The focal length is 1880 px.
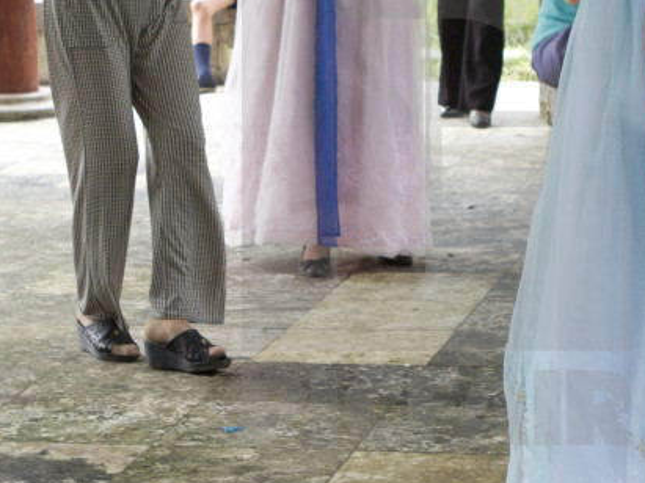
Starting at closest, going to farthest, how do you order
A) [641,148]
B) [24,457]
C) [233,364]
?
[641,148], [24,457], [233,364]

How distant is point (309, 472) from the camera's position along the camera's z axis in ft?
13.9

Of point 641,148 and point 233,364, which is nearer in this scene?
point 641,148

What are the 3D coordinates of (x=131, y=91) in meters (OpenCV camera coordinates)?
(-0.52, -0.41, 5.15)

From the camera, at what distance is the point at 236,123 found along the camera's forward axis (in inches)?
232

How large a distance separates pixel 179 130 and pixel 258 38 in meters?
1.03

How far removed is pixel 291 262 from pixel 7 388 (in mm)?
1746

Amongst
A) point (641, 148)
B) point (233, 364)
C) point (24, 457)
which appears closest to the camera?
point (641, 148)

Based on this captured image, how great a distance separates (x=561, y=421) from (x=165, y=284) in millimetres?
2263

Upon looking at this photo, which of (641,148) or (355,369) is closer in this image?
(641,148)

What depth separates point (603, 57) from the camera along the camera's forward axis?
3.07m

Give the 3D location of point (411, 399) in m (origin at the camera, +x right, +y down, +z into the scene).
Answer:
(0.23, 0.40, 4.79)

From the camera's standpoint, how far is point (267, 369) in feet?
16.8

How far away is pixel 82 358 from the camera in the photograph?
531 cm

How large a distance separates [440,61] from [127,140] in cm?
95

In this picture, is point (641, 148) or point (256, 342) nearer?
point (641, 148)

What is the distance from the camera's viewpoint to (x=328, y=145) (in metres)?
6.12

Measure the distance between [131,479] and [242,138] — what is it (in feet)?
5.86

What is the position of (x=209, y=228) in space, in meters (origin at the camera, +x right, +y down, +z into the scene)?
(-0.31, -0.04, 5.20)

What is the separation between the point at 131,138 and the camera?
515 centimetres

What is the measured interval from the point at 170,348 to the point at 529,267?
215 centimetres

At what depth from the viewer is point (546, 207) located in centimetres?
314

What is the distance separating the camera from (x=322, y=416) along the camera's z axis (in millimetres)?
4671
